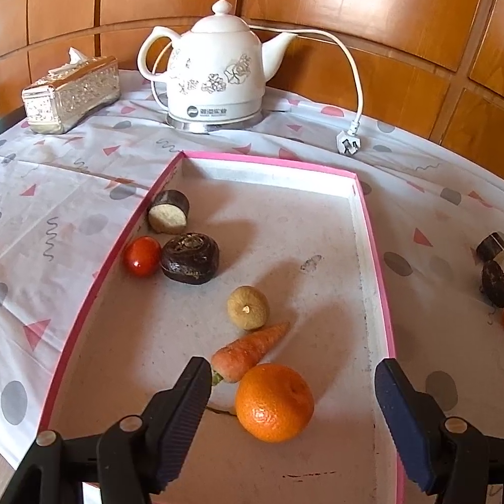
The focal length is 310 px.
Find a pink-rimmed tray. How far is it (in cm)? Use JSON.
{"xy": [290, 226], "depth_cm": 27.2}
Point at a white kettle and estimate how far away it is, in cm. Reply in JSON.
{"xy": [220, 67], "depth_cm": 32.3}
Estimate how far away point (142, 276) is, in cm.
20.1
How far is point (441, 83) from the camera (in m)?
0.380
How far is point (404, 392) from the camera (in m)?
0.093
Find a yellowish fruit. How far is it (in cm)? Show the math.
Position in the image: (248, 310)
Endpoints: (247, 286), (247, 330)
Span in pixels = 330 - 286 = 44 px
Actual span: about 2.7 cm
Depth = focal length * actual span / span in pixels = 310 * 2.7 / 44 = 19.0 cm
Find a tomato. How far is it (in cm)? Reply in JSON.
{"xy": [142, 253], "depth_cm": 19.6}
